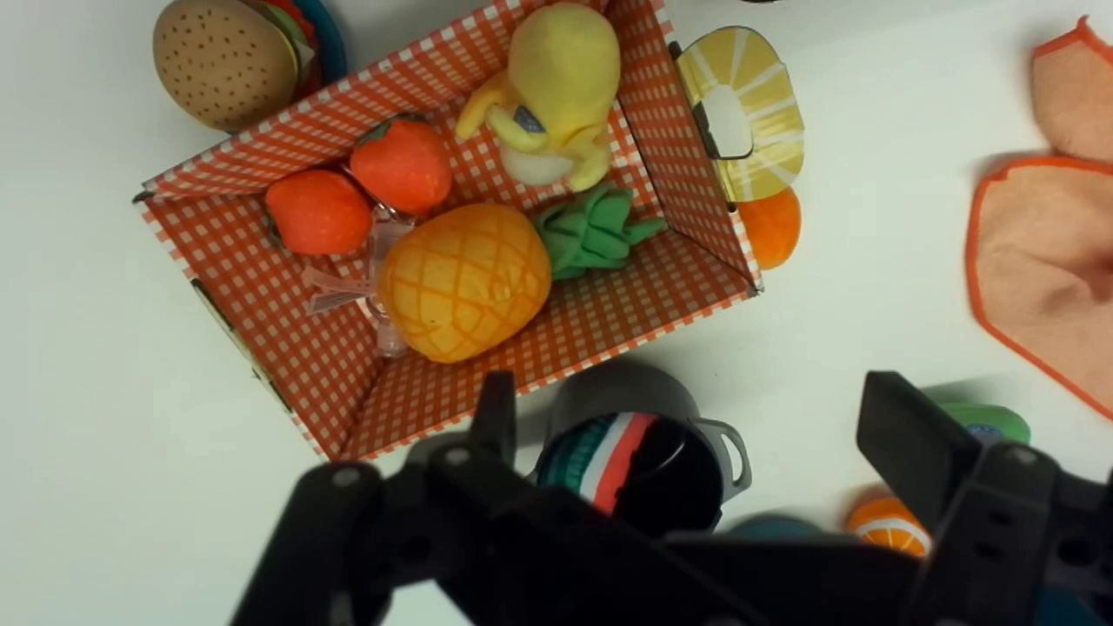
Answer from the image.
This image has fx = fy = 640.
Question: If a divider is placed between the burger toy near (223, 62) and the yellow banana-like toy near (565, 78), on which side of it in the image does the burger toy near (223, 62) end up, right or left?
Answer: Left

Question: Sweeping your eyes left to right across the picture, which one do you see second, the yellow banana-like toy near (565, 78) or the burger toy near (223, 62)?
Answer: The yellow banana-like toy

